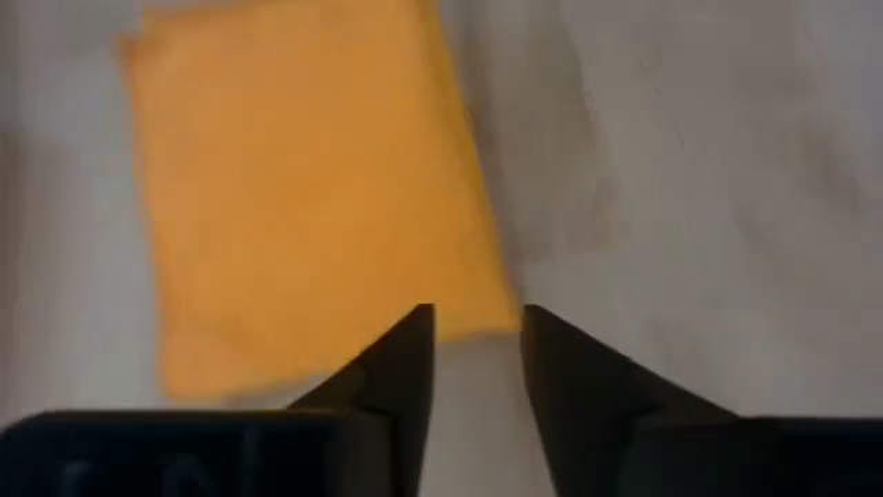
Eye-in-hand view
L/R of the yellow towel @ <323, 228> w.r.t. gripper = Left.
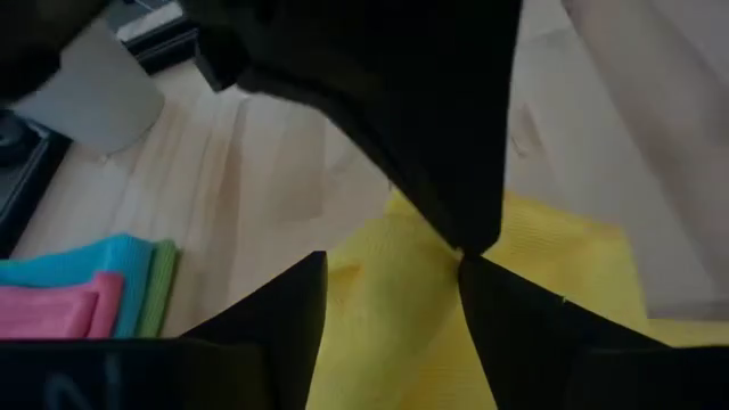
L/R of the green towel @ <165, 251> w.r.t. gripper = Left.
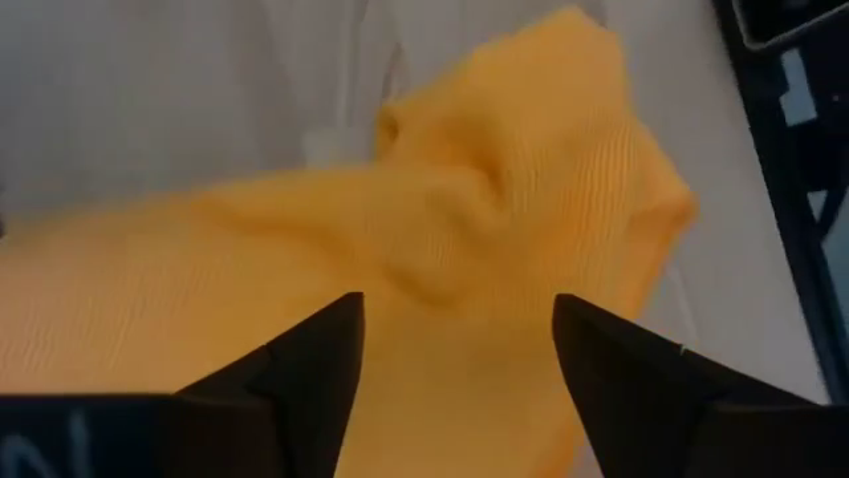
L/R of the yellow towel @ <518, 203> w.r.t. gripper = Right.
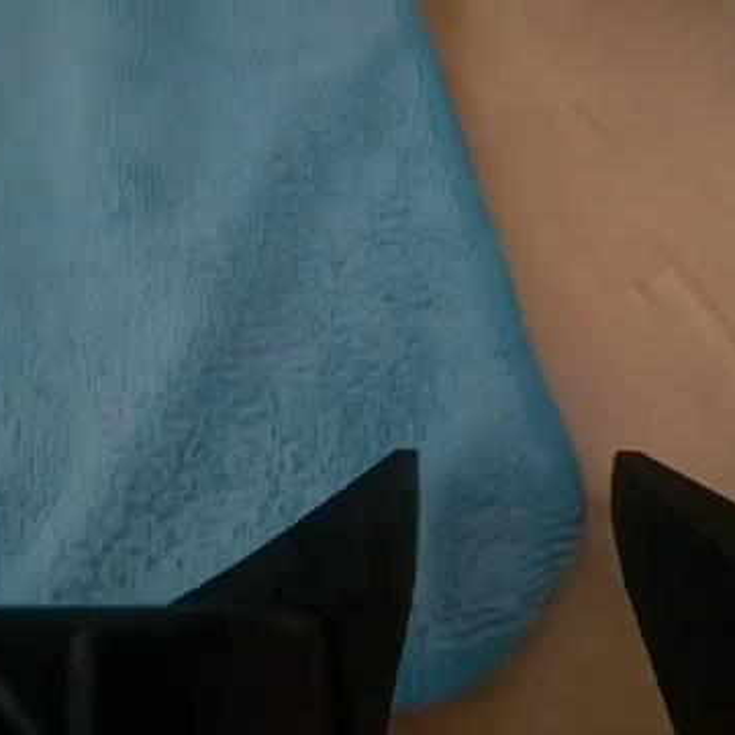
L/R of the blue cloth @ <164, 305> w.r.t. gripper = Left.
